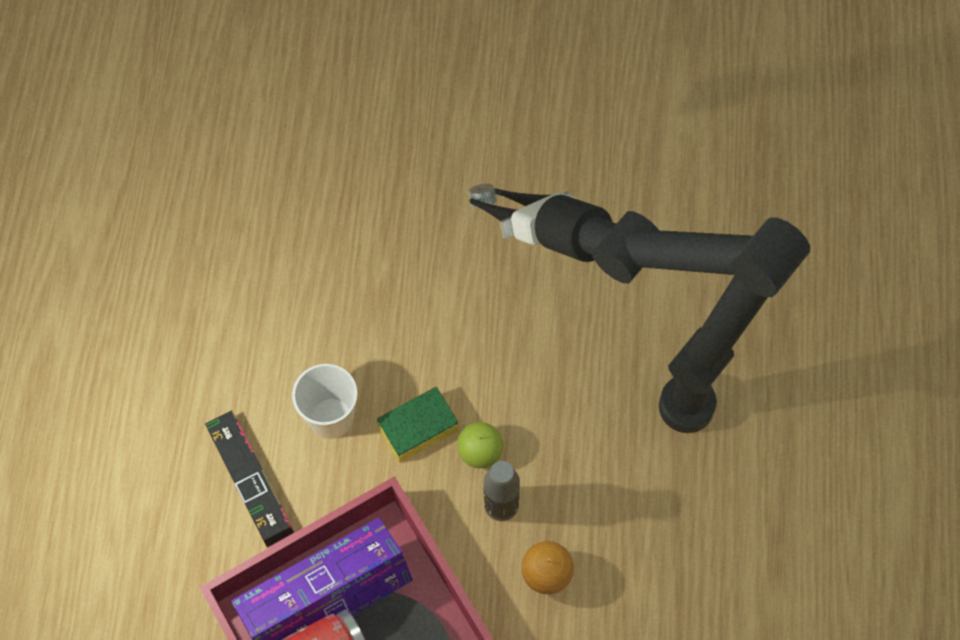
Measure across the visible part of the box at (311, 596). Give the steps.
True size ≈ 22.5 cm
Edge pixels: (248, 632), (398, 547)
Size in pixels = √((398 - 248)² + (632 - 547)²) = 172 px
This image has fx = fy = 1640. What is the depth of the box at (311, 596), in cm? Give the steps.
Distance = focal length · true size / size in pixels = 1640 · 22.5 / 172 = 214.5 cm
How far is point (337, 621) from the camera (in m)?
2.14
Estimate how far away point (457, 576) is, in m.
2.27
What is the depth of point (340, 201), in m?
2.49
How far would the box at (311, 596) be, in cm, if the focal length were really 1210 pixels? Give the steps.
Distance = focal length · true size / size in pixels = 1210 · 22.5 / 172 = 158.3 cm
